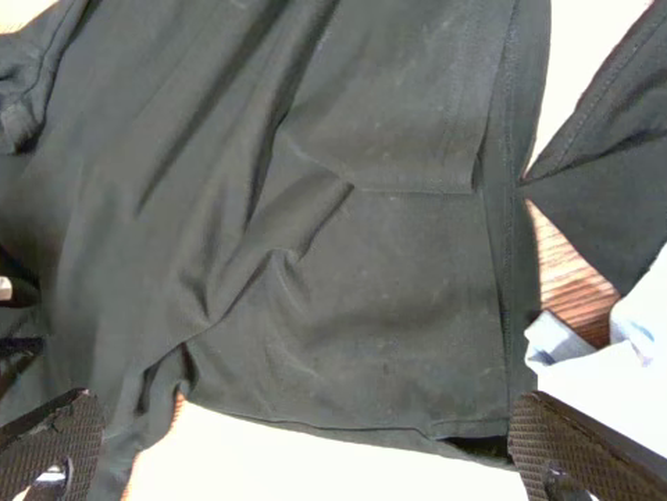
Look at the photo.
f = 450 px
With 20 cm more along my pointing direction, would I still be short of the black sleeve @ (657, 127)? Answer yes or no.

No

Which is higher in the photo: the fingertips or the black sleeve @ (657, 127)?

The black sleeve @ (657, 127)

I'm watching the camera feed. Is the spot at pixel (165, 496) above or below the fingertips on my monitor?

Below

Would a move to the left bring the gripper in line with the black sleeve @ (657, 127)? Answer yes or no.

No

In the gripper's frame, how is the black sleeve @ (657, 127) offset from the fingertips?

Right 15.1 cm / up 3.9 cm / forward 12.6 cm

